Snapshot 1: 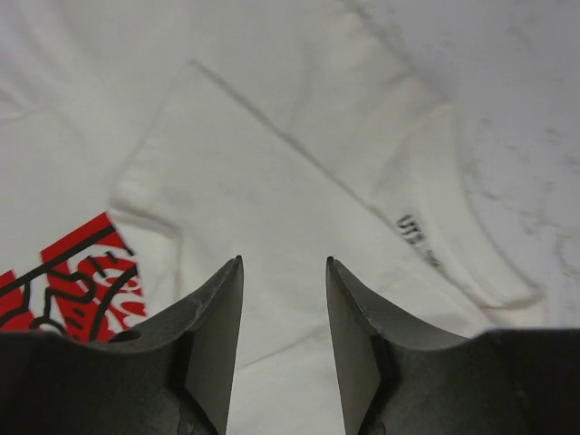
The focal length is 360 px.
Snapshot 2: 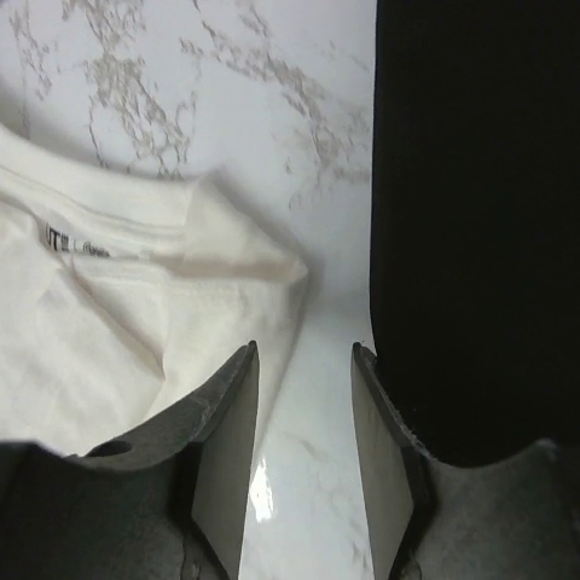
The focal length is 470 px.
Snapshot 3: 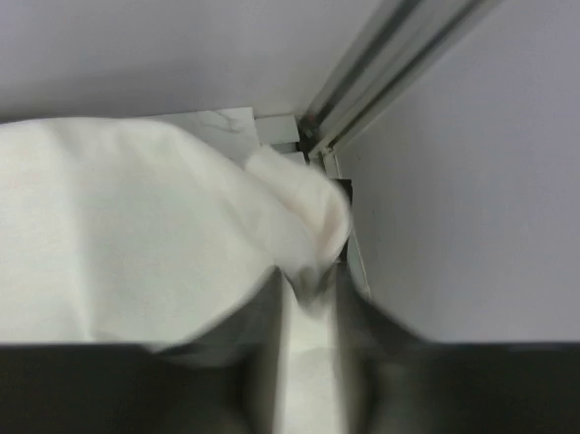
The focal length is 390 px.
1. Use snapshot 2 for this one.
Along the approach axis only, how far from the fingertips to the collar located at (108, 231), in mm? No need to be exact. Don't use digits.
eighty-four millimetres
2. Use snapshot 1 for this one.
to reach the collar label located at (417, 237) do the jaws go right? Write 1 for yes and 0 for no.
1
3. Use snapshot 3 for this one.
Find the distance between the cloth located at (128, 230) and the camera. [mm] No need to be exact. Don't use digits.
one hundred ninety-three millimetres
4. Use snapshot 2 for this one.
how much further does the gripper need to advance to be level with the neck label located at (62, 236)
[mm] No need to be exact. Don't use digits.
eighty-nine millimetres
